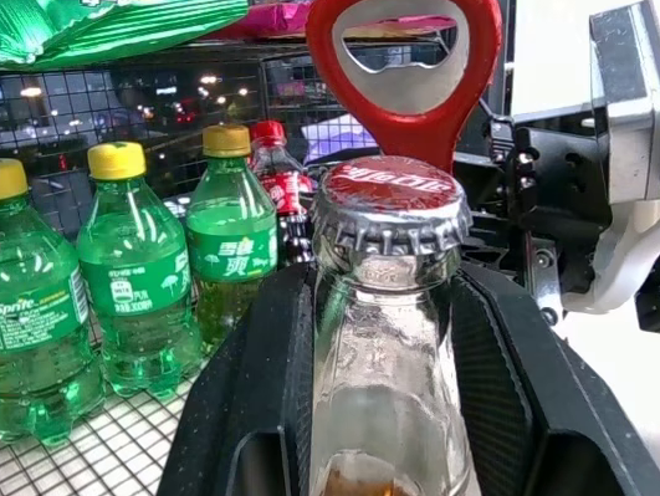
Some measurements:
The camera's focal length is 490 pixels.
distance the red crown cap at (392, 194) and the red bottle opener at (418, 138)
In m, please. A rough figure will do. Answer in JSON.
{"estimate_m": 0.03}

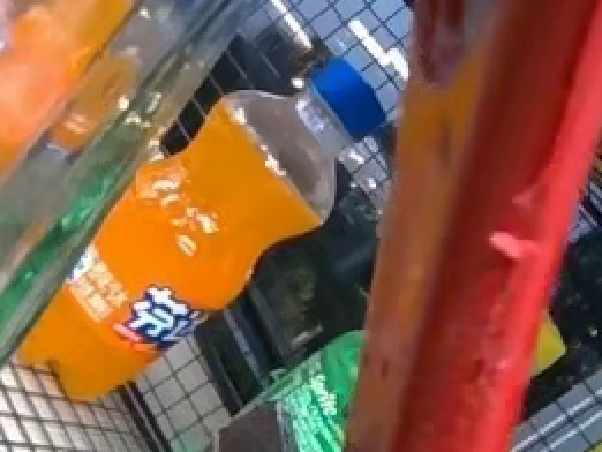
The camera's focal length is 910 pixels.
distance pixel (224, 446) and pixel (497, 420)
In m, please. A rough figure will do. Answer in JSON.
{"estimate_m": 0.04}

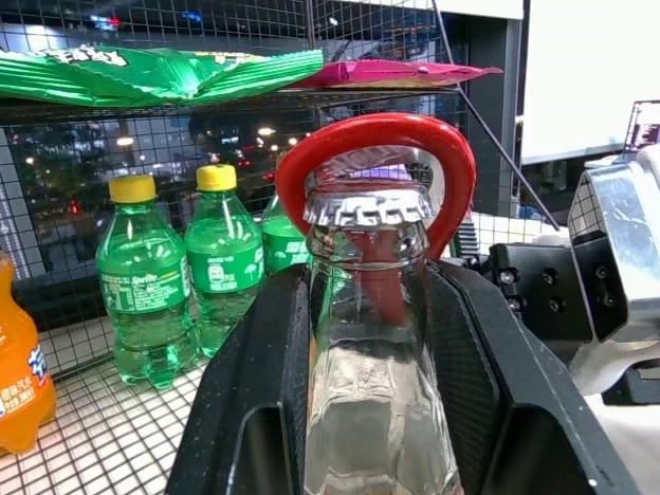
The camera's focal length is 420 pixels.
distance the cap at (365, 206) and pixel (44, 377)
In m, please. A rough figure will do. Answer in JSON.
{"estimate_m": 0.28}

